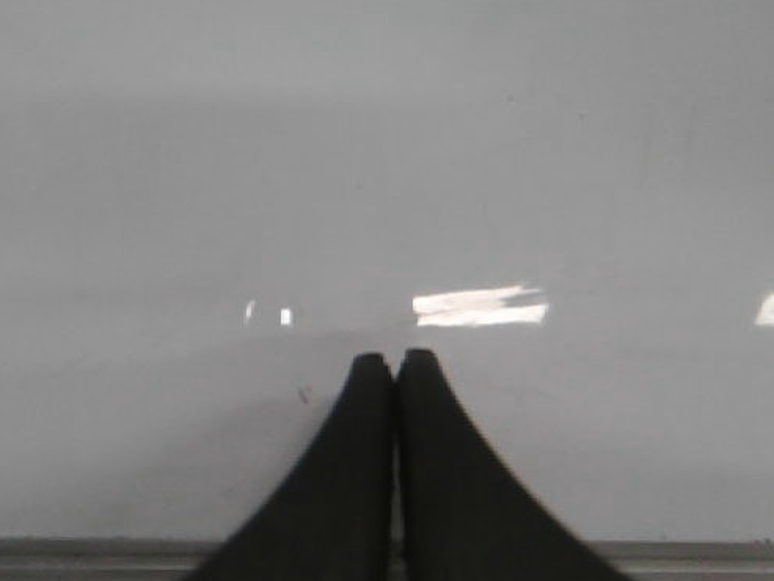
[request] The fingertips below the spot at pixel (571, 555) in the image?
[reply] no
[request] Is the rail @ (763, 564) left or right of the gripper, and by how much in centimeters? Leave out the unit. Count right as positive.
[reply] 7.0
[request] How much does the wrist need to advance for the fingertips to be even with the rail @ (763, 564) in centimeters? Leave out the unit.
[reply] 1.5
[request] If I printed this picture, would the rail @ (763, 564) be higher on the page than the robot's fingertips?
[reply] no
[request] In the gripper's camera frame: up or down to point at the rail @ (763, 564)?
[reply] down
